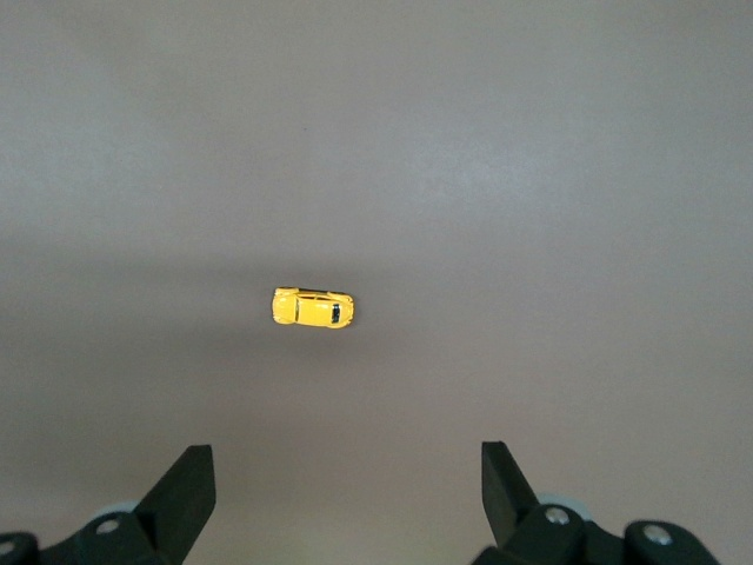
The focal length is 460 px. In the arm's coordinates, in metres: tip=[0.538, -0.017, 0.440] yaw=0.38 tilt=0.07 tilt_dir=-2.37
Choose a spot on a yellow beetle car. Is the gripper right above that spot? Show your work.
Yellow beetle car: pixel (322, 308)
Going straight down, the gripper lands at: (389, 281)
Offset right in the image ≈ -0.082 m
Offset up in the image ≈ -0.028 m
Image right, in the arm's axes = (cos(yaw), sin(yaw)) = (cos(0.38), sin(0.38)) = (0.929, 0.371)
Image up, in the arm's axes = (-sin(yaw), cos(yaw)) = (-0.371, 0.929)
Move = offset right × image right + offset up × image up = -0.082 × (0.929, 0.371) + (-0.028) × (-0.371, 0.929) = (-0.066, -0.056) m
Target = tip + move = (0.538, -0.017) + (-0.066, -0.056) = (0.472, -0.073) m
Distance to move = √((-0.066)² + (-0.056)²) = 0.087 m
Lined up (within 0.02 m)? 0.087 ≥ 0.02, so no
